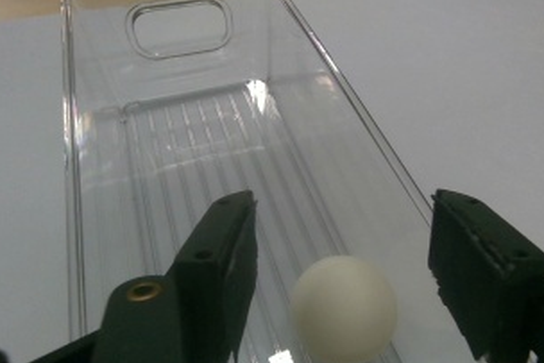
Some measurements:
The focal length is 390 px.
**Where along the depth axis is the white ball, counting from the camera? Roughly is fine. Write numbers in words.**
five inches

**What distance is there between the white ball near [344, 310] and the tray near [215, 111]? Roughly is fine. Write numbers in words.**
six inches

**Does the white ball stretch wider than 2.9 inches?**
no

